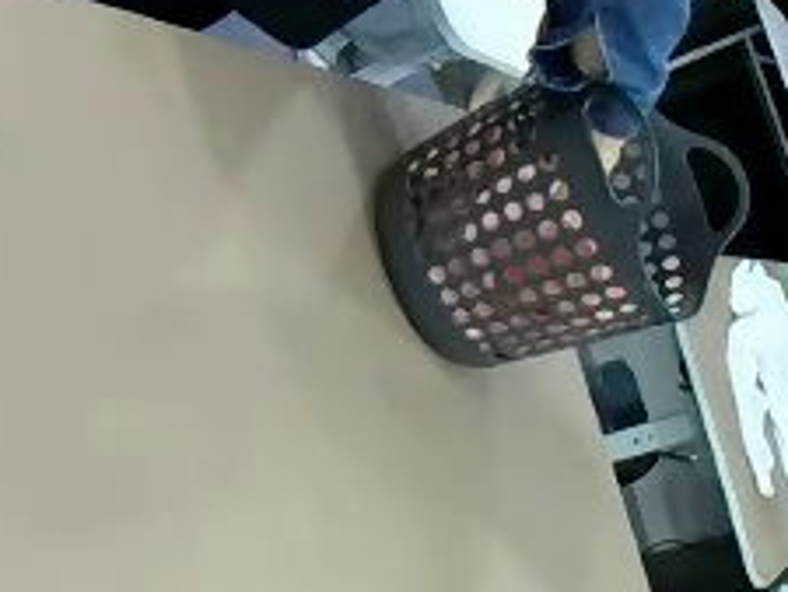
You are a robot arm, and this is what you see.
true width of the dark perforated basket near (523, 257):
200 mm
